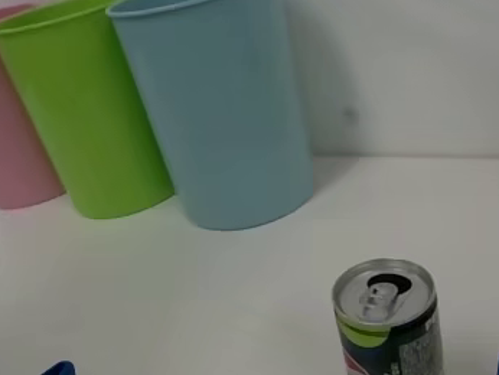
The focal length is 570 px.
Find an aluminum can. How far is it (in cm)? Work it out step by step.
Pixel: (391, 359)
Endpoints: (345, 365), (441, 351)
Span in the image = √((441 − 345)² + (365 − 351)²) = 97 px
Real span ≈ 4.9 cm
Distance from the camera = focal length × real span ÷ span in the image = 570 × 4.9 ÷ 97 = 28.8 cm
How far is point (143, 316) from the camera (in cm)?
47.7
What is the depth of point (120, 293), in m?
0.513
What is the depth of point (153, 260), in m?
0.552
